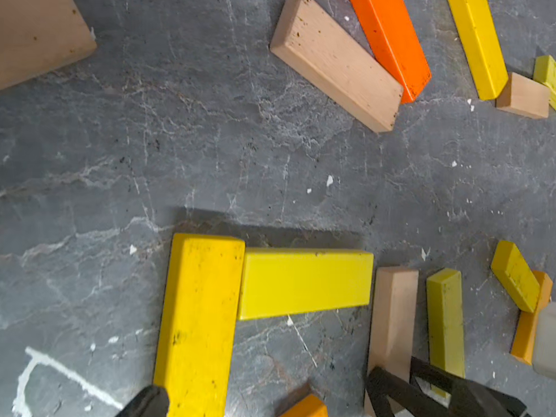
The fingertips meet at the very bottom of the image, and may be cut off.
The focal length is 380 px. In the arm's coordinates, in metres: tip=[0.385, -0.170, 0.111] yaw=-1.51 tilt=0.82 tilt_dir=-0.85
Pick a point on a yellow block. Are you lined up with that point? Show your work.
Yellow block: at (208, 259)
Going straight down, the gripper lands at: (187, 329)
Error right in the picture ≈ 0.009 m
Error up in the picture ≈ 0.026 m
Picture right, in the arm's axes = (cos(yaw), sin(yaw)) = (cos(-1.51), sin(-1.51)) = (0.061, -0.998)
Picture up, in the arm's axes = (-sin(yaw), cos(yaw)) = (0.998, 0.061)
Move = error right × picture right + error up × picture up = 0.009 × (0.061, -0.998) + 0.026 × (0.998, 0.061) = (0.026, -0.007) m
Target = tip + move = (0.385, -0.170) + (0.026, -0.007) = (0.411, -0.177) m
Length of the move = √(0.026² + (-0.007)²) = 0.027 m
Lined up (within 0.02 m)? 0.027 ≥ 0.02, so no
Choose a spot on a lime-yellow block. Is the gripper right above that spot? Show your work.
Lime-yellow block: at (468, 2)
Going straight down, the gripper lands at: (187, 329)
Error right in the picture ≈ 0.211 m
Error up in the picture ≈ 0.184 m
Picture right, in the arm's axes = (cos(yaw), sin(yaw)) = (cos(-1.51), sin(-1.51)) = (0.061, -0.998)
Picture up, in the arm's axes = (-sin(yaw), cos(yaw)) = (0.998, 0.061)
Move = error right × picture right + error up × picture up = 0.211 × (0.061, -0.998) + 0.184 × (0.998, 0.061) = (0.197, -0.199) m
Target = tip + move = (0.385, -0.170) + (0.197, -0.199) = (0.582, -0.369) m
Length of the move = √(0.197² + (-0.199)²) = 0.280 m
Lined up (within 0.02 m)? 0.280 ≥ 0.02, so no
